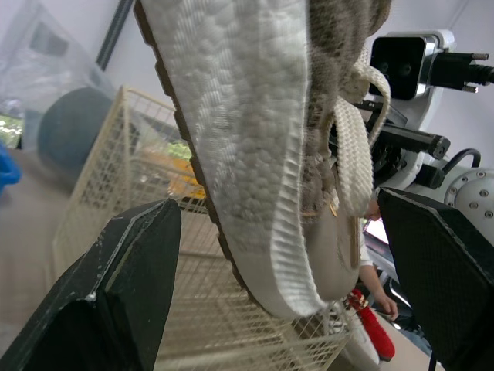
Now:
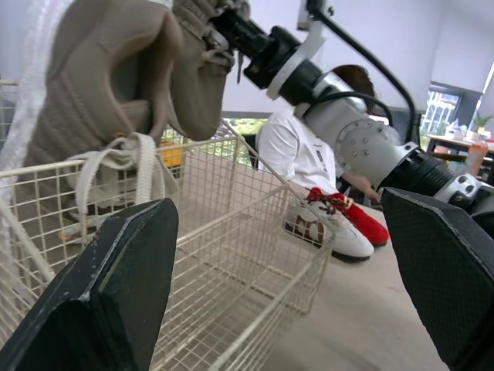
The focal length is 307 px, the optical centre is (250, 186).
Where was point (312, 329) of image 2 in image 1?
out of view
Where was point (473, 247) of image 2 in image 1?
on the gripper
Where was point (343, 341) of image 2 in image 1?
out of view
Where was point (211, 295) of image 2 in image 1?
[222, 345]
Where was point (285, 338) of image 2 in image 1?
out of view
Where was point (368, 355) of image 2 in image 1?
out of view
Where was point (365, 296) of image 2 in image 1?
out of view
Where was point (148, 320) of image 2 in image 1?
on the gripper
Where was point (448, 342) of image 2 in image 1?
on the gripper
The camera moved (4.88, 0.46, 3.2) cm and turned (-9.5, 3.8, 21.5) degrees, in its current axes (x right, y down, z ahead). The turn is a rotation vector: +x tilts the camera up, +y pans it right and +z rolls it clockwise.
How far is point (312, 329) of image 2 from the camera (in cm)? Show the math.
Match in image 1: out of view, so can't triangulate
Estimated depth ~ 33.1 cm
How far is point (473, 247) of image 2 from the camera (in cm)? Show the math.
Match in image 1: it moves with the camera, so can't triangulate
Estimated depth ~ 6.2 cm
